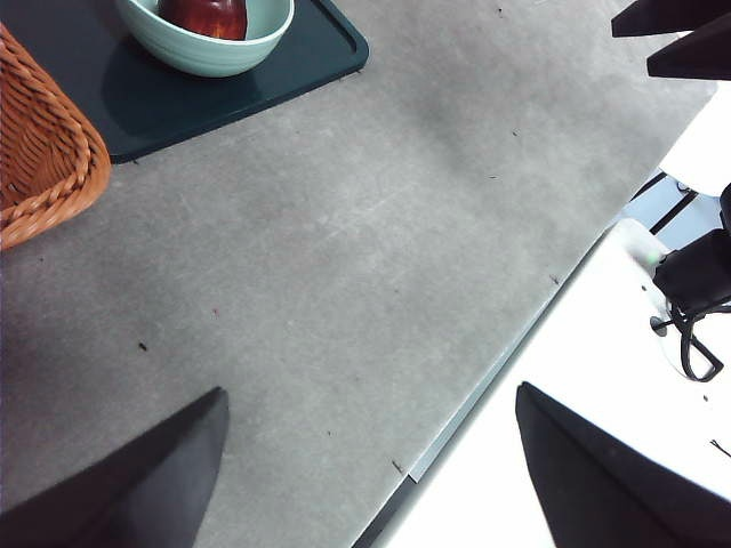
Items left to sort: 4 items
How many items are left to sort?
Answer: There are 4 items left to sort.
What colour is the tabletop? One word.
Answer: Grey
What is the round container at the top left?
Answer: A pale green bowl
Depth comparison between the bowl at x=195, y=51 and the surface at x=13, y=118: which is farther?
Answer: the bowl at x=195, y=51
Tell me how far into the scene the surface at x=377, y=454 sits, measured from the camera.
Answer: Around 30.7 centimetres.
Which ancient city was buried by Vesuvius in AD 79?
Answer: Pompeii
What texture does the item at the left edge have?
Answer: It has a woven, wicker-like texture with a braided rim.
